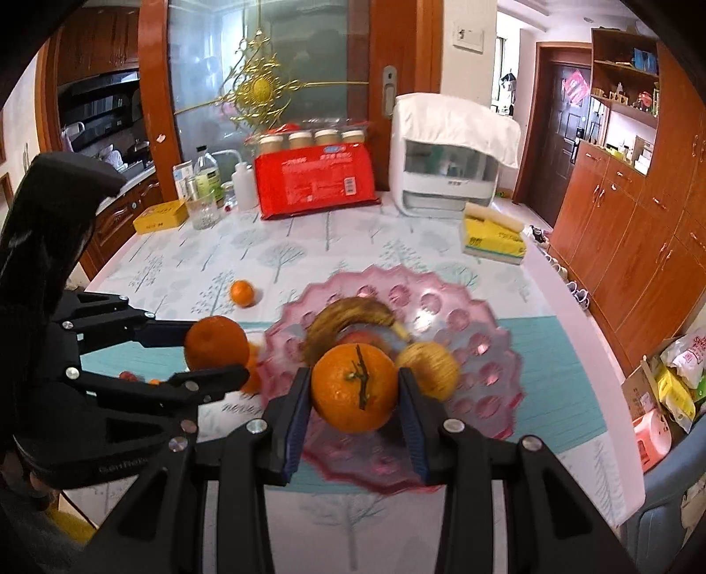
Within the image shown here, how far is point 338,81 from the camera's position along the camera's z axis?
0.552m

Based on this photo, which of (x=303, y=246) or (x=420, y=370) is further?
(x=303, y=246)

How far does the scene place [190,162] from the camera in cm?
64.9

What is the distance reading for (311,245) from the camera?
52.1 centimetres

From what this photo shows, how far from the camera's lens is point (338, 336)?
0.297 metres

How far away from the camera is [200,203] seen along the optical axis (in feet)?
1.819

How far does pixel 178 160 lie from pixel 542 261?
1070 mm

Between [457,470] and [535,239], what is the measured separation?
2.528m

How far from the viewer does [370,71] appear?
1.672ft

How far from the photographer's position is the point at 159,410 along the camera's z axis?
88 mm

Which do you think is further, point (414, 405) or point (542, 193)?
point (542, 193)

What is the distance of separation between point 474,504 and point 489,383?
0.803 ft

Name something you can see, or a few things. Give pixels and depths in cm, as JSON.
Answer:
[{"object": "pink fruit bowl", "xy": [494, 353], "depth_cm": 27.3}, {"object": "yellowish fruit", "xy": [430, 368], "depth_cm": 25.4}, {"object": "bench", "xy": [308, 251], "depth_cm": 50.4}]

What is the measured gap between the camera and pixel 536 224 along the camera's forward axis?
2303mm

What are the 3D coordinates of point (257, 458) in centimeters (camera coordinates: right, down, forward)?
(-2.8, 4.5, 6.7)

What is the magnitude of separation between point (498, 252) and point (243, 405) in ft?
1.689

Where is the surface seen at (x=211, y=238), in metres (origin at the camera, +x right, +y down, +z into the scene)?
(-0.332, -0.153, 0.555)

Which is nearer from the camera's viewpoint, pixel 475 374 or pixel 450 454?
pixel 450 454
